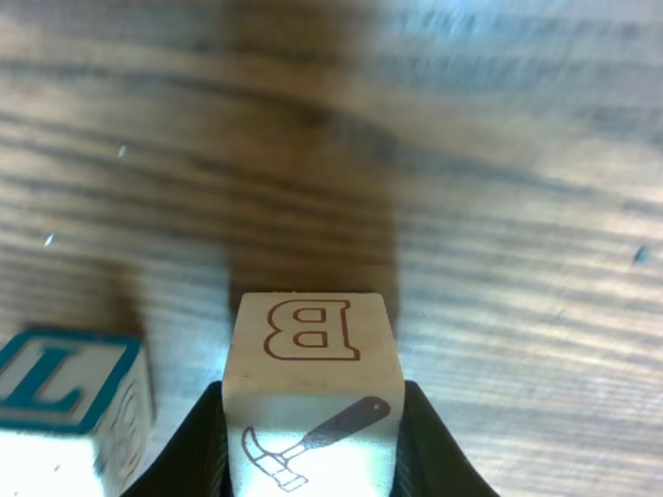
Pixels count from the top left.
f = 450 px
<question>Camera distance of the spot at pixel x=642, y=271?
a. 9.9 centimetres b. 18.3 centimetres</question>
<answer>a</answer>
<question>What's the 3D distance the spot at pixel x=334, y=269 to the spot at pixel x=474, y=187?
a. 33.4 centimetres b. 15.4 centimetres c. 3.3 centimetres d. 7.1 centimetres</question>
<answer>c</answer>
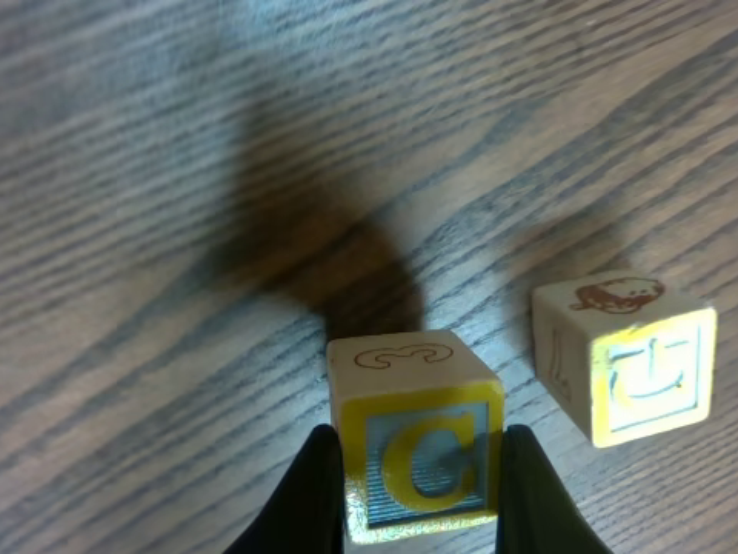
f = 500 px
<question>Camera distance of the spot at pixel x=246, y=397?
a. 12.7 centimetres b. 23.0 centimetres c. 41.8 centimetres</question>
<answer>a</answer>
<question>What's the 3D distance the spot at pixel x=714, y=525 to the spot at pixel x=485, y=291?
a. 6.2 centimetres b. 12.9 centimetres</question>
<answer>b</answer>
